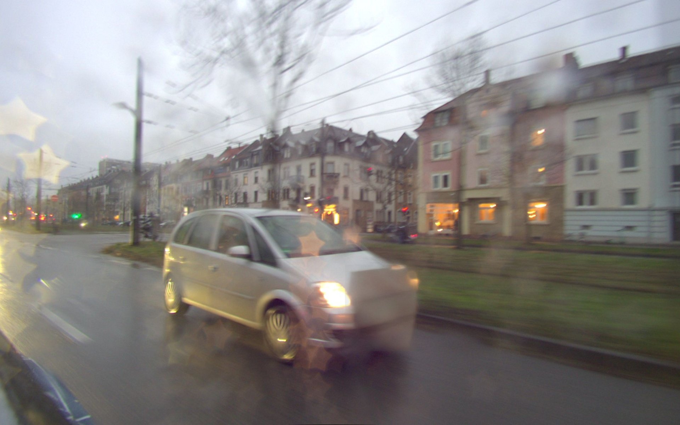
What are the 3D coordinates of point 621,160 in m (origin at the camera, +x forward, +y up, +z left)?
(29.36, 4.06, -23.82)

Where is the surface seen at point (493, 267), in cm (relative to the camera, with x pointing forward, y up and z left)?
(1065, -166, -478)

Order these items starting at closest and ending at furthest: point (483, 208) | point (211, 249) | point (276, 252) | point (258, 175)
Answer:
point (211, 249)
point (276, 252)
point (483, 208)
point (258, 175)

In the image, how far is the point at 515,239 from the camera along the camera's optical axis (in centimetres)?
3469

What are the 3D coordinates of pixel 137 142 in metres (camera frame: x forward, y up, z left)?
(15.86, 3.02, 8.85)

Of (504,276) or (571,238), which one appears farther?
(571,238)

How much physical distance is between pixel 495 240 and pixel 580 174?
9.38m

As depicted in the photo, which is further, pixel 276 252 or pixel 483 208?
pixel 483 208

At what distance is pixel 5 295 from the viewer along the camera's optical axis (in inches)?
277

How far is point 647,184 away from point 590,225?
493 centimetres

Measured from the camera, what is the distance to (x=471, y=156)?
3703 cm

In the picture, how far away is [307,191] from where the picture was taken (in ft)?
184

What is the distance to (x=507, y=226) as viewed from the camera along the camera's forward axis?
115 feet

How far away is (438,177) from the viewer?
133ft

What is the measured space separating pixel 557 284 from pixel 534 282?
49 centimetres

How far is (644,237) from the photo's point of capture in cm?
2813

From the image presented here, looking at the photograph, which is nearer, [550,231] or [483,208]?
[550,231]

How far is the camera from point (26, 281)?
28.2 feet

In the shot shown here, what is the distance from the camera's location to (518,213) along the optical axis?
34.6 metres

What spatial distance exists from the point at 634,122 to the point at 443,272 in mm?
34872

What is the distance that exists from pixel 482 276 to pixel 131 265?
10.8 m

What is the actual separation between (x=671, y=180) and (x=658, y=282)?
26365mm

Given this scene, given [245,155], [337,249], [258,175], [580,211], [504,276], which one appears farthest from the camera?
[245,155]
